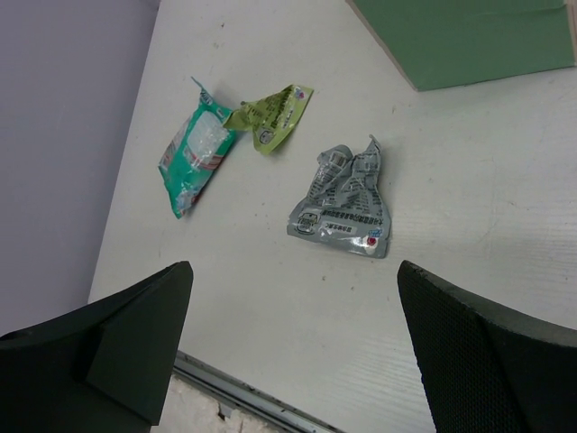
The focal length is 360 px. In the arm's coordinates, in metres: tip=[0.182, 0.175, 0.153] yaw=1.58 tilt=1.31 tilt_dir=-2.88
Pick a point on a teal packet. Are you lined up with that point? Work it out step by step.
Teal packet: at (201, 143)
Going straight down, the gripper lands at: (435, 297)
Gap right in the image ≈ -0.267 m
Gap up in the image ≈ 0.219 m
Image right, in the arm's axes = (cos(yaw), sin(yaw)) = (cos(1.58), sin(1.58)) = (-0.009, 1.000)
Image up, in the arm's axes = (-sin(yaw), cos(yaw)) = (-1.000, -0.009)
Move = gap right · image right + gap up · image up = -0.267 · (-0.009, 1.000) + 0.219 · (-1.000, -0.009) = (-0.217, -0.269) m
Target = tip + move = (0.182, 0.175) + (-0.217, -0.269) = (-0.035, -0.094) m
Length of the move = √((-0.217)² + (-0.269)²) = 0.346 m
Lined up (within 0.02 m)? 0.346 ≥ 0.02, so no
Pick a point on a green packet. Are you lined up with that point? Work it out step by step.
Green packet: at (273, 116)
Going straight down, the gripper lands at: (435, 297)
Gap right in the image ≈ -0.151 m
Gap up in the image ≈ 0.215 m
Image right, in the arm's axes = (cos(yaw), sin(yaw)) = (cos(1.58), sin(1.58)) = (-0.009, 1.000)
Image up, in the arm's axes = (-sin(yaw), cos(yaw)) = (-1.000, -0.009)
Move = gap right · image right + gap up · image up = -0.151 · (-0.009, 1.000) + 0.215 · (-1.000, -0.009) = (-0.214, -0.153) m
Target = tip + move = (0.182, 0.175) + (-0.214, -0.153) = (-0.032, 0.022) m
Length of the move = √((-0.214)² + (-0.153)²) = 0.263 m
Lined up (within 0.02 m)? 0.263 ≥ 0.02, so no
